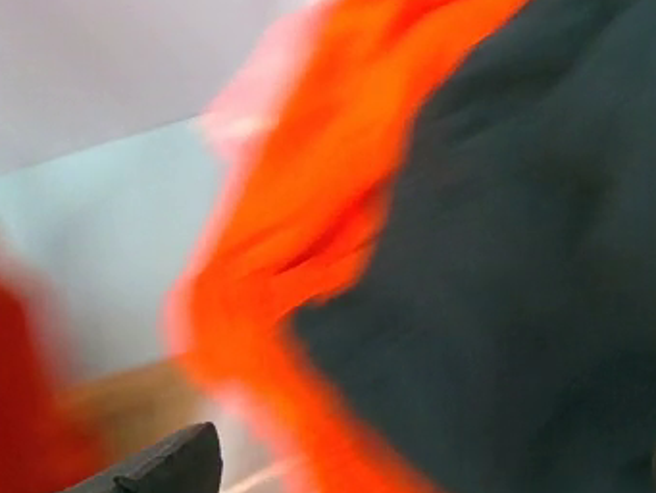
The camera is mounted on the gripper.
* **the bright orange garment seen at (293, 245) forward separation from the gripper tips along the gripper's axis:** 17 cm
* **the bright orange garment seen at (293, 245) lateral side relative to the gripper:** left
